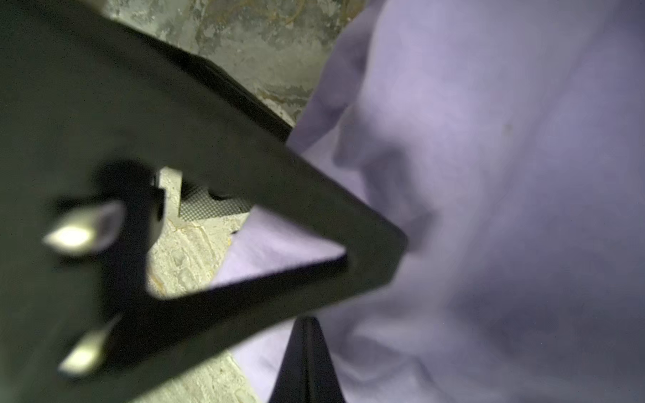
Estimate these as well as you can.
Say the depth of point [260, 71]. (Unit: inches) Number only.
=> 5.7
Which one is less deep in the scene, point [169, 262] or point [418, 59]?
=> point [418, 59]
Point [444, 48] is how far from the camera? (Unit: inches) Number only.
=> 2.9
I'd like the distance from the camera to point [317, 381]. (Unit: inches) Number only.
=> 2.6
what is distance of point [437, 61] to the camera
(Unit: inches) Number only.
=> 2.9
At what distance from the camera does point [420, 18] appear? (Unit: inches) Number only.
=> 2.8
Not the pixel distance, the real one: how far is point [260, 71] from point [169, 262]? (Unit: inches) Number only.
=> 5.5
